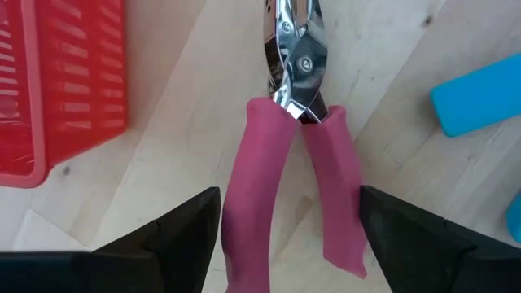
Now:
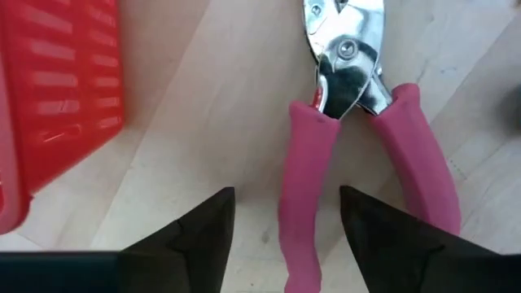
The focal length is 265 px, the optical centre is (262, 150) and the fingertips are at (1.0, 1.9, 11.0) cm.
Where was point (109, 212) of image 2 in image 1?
[113, 200]
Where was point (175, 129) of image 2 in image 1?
[166, 129]
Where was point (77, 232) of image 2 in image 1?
[88, 219]
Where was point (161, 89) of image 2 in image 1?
[156, 98]
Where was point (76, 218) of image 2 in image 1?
[88, 205]
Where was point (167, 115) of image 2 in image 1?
[161, 118]
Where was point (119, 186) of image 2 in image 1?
[122, 178]
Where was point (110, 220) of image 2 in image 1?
[114, 206]
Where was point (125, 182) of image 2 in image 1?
[127, 174]
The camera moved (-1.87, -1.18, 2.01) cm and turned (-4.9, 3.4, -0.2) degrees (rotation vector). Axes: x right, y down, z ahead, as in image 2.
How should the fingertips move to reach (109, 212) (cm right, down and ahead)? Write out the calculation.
Same point in image 1: (113, 200)
Lens distortion: small
Corrected for the turn = (113, 200) rotated by (4.9, -3.4, 0.2) degrees = (93, 178)
Parallax in y = 178 - 212 = -34 px
Pixels from centre = 178 - 150 = 28 px
Depth = (focal length * move down - pixels from centre * move ahead) / parallax = (265 * (-1.18) - 28 * 2.01) / (-34) = (-312.7 - 56.28) / (-34) = -368.98 / (-34) = 10.9 cm
Right of the camera = (x - centre x) * depth / focal length = (109 - 262) * 10.9 / 265 = -6.3 cm
Down from the camera = (y - centre y) * depth / focal length = (212 - 150) * 10.9 / 265 = 2.6 cm
Offset = (right, down, depth) - fingertips = (-6.3, 2.6, 10.9) - (1.0, 1.9, 11.0) = (-7.3, 0.7, -0.1) cm
Would closing now pinch that exact spot? no
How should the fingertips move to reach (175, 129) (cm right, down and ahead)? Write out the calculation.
Same point in image 1: (166, 129)
Lens distortion: small
Corrected for the turn = (166, 129) rotated by (4.9, -3.4, 0.2) degrees = (147, 105)
Parallax in x = 147 - 175 = -28 px
Pixels from centre = 147 - 262 = -115 px
Depth = (focal length * move right - pixels from centre * move ahead) / parallax = (265 * (-1.87) - (-115) * 2.01) / (-28) = (-495.55 - (-231.15)) / (-28) = -264.4 / (-28) = 9.4 cm
Right of the camera = (x - centre x) * depth / focal length = (175 - 262) * 9.4 / 265 = -3.1 cm
Down from the camera = (y - centre y) * depth / focal length = (129 - 150) * 9.4 / 265 = -0.7 cm
Offset = (right, down, depth) - fingertips = (-3.1, -0.7, 9.4) - (1.0, 1.9, 11.0) = (-4.1, -2.6, -1.6) cm
Would closing now pinch that exact spot? no
